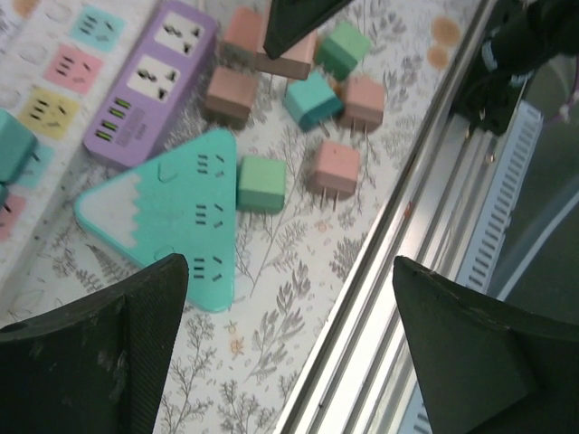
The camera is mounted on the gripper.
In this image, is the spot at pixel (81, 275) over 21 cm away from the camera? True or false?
True
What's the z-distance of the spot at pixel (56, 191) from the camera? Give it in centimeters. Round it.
27
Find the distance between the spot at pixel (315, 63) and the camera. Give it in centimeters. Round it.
37
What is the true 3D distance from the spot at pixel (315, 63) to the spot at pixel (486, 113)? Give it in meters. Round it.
0.21
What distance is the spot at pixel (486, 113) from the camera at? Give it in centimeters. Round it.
40
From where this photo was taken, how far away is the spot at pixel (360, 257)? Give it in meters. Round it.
0.34
